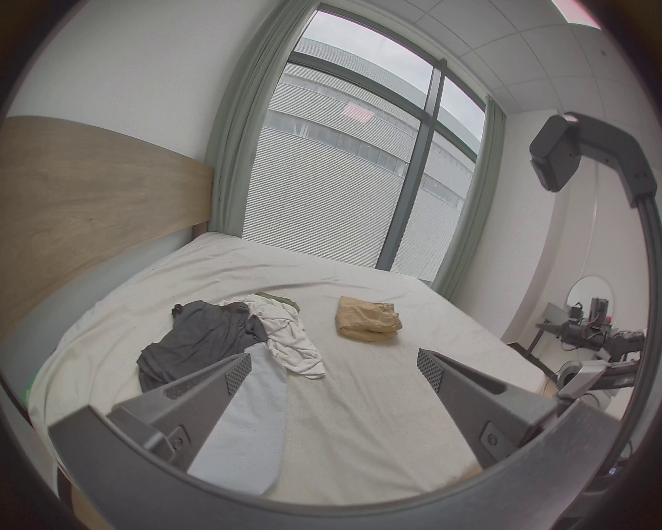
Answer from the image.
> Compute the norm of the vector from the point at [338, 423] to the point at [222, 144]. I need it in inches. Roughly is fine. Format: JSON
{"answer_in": 61}
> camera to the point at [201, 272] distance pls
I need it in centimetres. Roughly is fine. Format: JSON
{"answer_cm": 64}
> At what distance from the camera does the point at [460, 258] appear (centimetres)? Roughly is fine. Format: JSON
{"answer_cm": 178}
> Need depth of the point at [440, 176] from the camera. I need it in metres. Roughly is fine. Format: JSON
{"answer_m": 1.58}
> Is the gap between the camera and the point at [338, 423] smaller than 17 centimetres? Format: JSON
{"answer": false}
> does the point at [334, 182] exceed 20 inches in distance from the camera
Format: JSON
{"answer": true}
